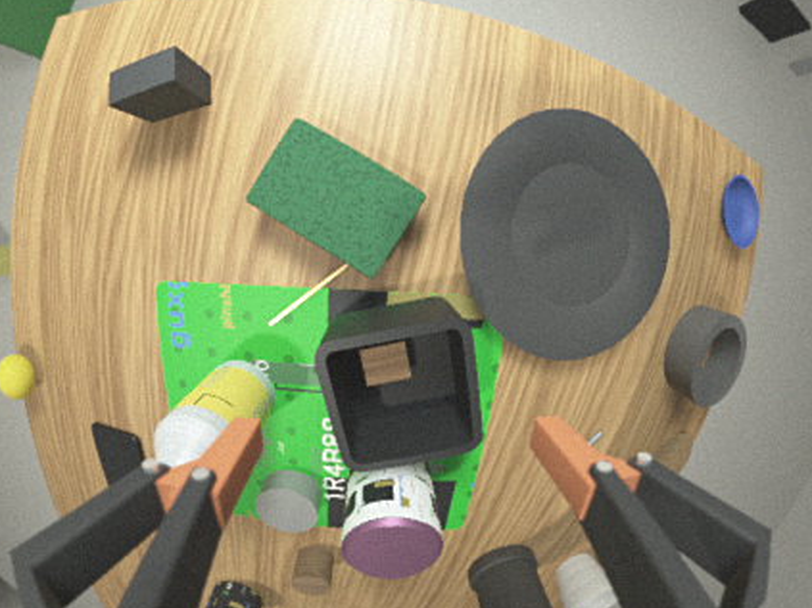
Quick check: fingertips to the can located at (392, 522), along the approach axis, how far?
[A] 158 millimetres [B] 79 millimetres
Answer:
[B]
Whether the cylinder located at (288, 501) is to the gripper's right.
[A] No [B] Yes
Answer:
[A]
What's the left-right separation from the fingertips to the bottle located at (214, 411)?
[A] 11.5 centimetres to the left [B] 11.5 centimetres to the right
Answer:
[A]
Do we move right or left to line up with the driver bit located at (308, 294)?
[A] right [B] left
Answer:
[B]
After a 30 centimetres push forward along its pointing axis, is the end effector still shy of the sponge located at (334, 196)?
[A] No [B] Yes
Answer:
[A]
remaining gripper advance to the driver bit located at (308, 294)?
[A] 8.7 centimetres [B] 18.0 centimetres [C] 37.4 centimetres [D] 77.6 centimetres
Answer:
[B]
